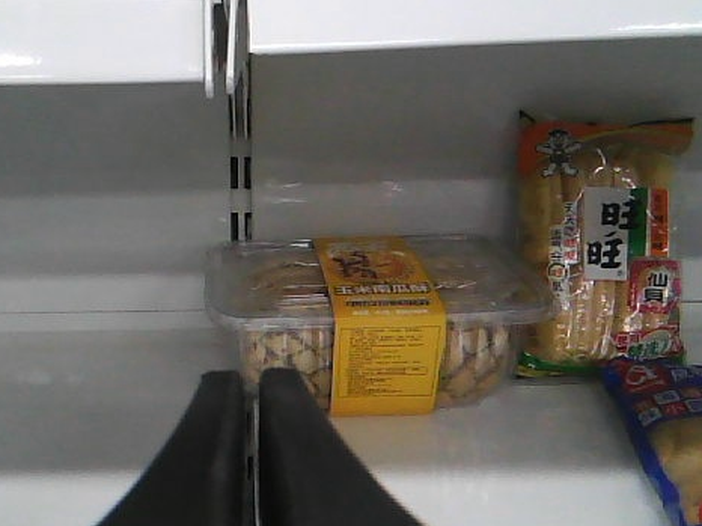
Question: What is the separation between the fingertips and the yellow label at (375, 324) (centimeters)? Tell me briefly.
Answer: Measured at the fingertips, my distance to the yellow label at (375, 324) is 37.7 centimeters.

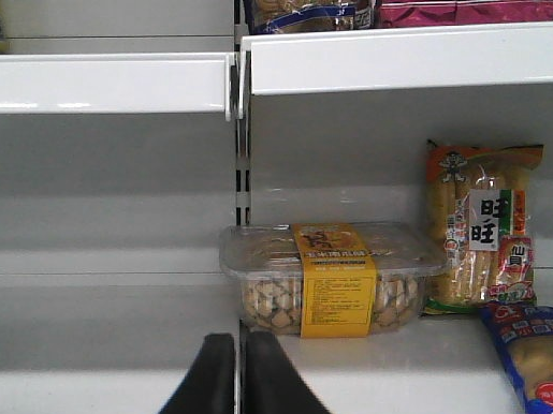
Question: What is the separation between the fingertips and the blue snack packet at (538, 370) (centimeters)? Tell me briefly.
Answer: Measured at the fingertips, my distance to the blue snack packet at (538, 370) is 43.8 centimeters.

